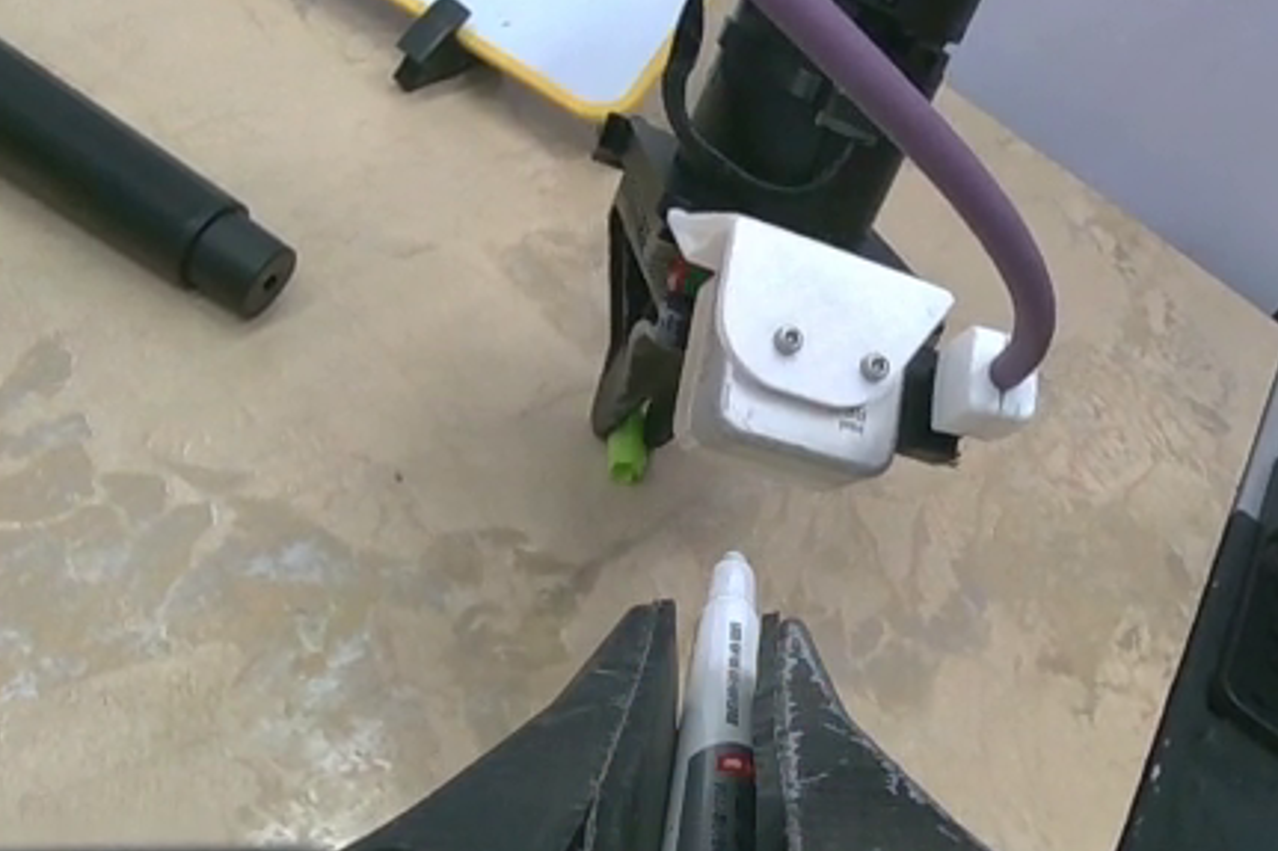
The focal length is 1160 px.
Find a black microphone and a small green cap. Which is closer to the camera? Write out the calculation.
Black microphone: pixel (22, 102), depth ≈ 33.9 cm
Small green cap: pixel (621, 449), depth ≈ 37.6 cm
Depths: 33.9 < 37.6
Closer to the camera: black microphone
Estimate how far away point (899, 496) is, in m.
0.433
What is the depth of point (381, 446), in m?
0.348
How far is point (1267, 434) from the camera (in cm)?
58.4
